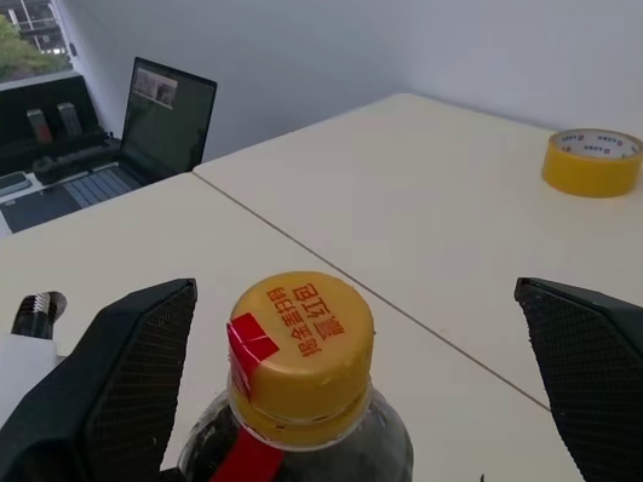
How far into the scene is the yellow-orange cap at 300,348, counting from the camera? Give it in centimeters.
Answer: about 8.7 cm
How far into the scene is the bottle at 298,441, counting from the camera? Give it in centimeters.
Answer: about 9.2 cm
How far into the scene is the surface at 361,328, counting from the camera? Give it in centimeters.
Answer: about 9.1 cm
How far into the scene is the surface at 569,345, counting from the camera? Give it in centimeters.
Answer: about 8.5 cm
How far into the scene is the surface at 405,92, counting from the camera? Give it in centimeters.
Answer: about 77.7 cm
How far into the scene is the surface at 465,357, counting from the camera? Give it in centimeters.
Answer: about 31.0 cm
